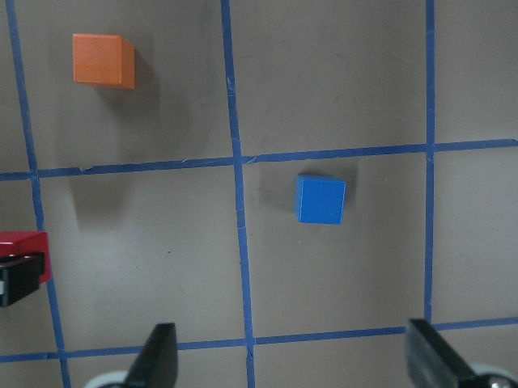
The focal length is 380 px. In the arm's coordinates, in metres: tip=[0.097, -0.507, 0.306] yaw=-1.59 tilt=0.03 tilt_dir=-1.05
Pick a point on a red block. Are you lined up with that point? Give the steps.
Red block: at (14, 242)
Spot straight below the gripper: (263, 217)
Error right in the picture ≈ -0.231 m
Error up in the picture ≈ 0.003 m
Picture right, in the arm's axes = (cos(yaw), sin(yaw)) = (cos(-1.59), sin(-1.59)) = (-0.019, -1.000)
Picture up, in the arm's axes = (-sin(yaw), cos(yaw)) = (1.000, -0.019)
Move = error right · picture right + error up · picture up = -0.231 · (-0.019, -1.000) + 0.003 · (1.000, -0.019) = (0.007, 0.231) m
Target = tip + move = (0.097, -0.507) + (0.007, 0.231) = (0.104, -0.276) m
Distance to move = √(0.007² + 0.231²) = 0.231 m
Lined up (within 0.02 m)? 0.231 ≥ 0.02, so no
